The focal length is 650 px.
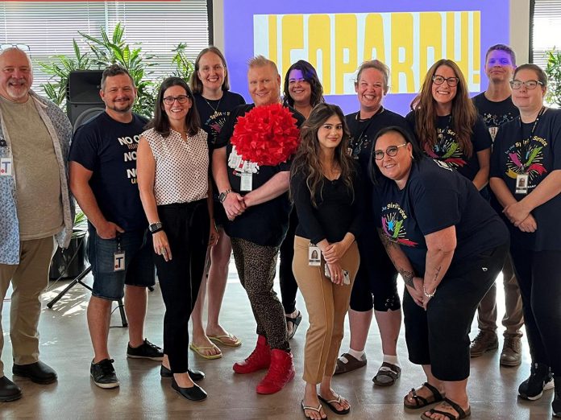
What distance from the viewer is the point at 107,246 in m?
3.43

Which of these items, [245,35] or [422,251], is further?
[245,35]

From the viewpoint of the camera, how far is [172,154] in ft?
10.6

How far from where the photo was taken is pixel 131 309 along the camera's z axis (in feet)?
12.6

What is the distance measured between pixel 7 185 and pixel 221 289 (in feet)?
4.75

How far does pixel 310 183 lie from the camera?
2.99m

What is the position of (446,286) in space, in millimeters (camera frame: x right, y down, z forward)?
(753, 344, 2945)

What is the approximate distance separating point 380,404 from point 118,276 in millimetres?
1516

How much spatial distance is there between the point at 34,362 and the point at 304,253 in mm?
1714

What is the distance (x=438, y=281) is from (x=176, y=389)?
147 cm

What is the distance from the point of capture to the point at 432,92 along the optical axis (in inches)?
132

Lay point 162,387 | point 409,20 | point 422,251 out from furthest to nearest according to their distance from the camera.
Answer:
point 409,20 → point 162,387 → point 422,251

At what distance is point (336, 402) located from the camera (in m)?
3.18

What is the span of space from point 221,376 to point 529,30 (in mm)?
5039

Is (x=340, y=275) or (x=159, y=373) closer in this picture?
(x=340, y=275)

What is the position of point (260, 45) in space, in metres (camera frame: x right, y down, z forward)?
(-0.20, -1.71, 6.74)

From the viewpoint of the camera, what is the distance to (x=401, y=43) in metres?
6.75

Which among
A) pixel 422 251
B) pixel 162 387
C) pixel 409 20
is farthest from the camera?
pixel 409 20

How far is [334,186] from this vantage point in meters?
3.02

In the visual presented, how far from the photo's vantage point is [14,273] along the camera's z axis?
3516 mm

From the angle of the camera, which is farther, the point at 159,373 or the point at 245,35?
the point at 245,35

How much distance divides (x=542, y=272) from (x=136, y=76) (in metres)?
4.42

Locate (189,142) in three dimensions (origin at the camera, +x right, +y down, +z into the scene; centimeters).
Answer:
(-46, -34, 334)
